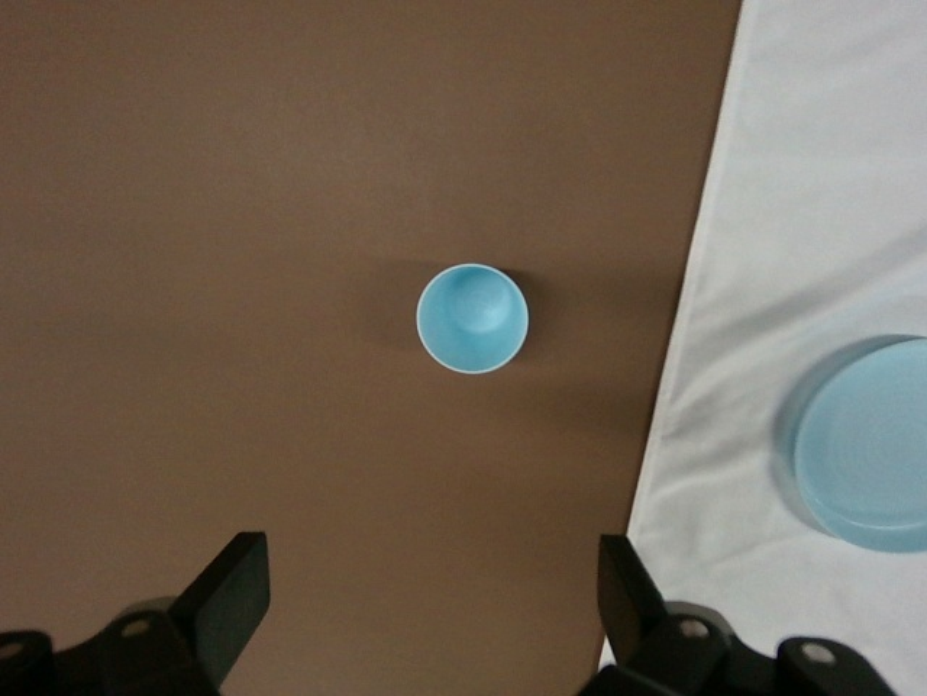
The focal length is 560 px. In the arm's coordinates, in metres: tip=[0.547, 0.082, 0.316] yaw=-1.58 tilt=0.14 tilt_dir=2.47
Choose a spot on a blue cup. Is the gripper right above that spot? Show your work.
Blue cup: pixel (471, 318)
Spot straight below the gripper: (485, 367)
Gap right in the picture ≈ -0.014 m
Gap up in the picture ≈ 0.031 m
Picture right, in the arm's axes = (cos(yaw), sin(yaw)) = (cos(-1.58), sin(-1.58)) = (-0.009, -1.000)
Picture up, in the arm's axes = (-sin(yaw), cos(yaw)) = (1.000, -0.009)
Move = gap right × picture right + gap up × picture up = -0.014 × (-0.009, -1.000) + 0.031 × (1.000, -0.009) = (0.031, 0.014) m
Goal = tip + move = (0.547, 0.082) + (0.031, 0.014) = (0.578, 0.096) m
Length of the move = √(0.031² + 0.014²) = 0.034 m
Lined up (within 0.02 m)? 0.034 ≥ 0.02, so no
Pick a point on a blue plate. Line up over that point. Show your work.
Blue plate: pixel (861, 438)
Spot straight below the gripper: (485, 367)
Gap right in the picture ≈ 0.309 m
Gap up in the picture ≈ -0.072 m
Picture right, in the arm's axes = (cos(yaw), sin(yaw)) = (cos(-1.58), sin(-1.58)) = (-0.009, -1.000)
Picture up, in the arm's axes = (-sin(yaw), cos(yaw)) = (1.000, -0.009)
Move = gap right × picture right + gap up × picture up = 0.309 × (-0.009, -1.000) + (-0.072) × (1.000, -0.009) = (-0.075, -0.308) m
Goal = tip + move = (0.547, 0.082) + (-0.075, -0.308) = (0.472, -0.226) m
Length of the move = √((-0.075)² + (-0.308)²) = 0.317 m
Lined up to begin with (within 0.02 m)? 0.317 ≥ 0.02, so no
